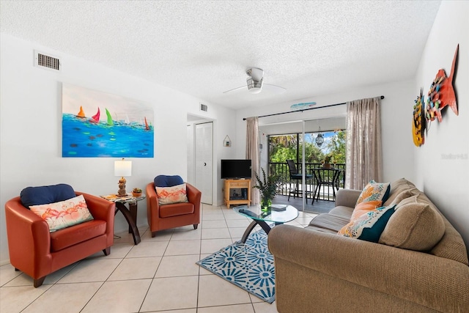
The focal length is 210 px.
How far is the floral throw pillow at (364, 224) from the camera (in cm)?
122.2
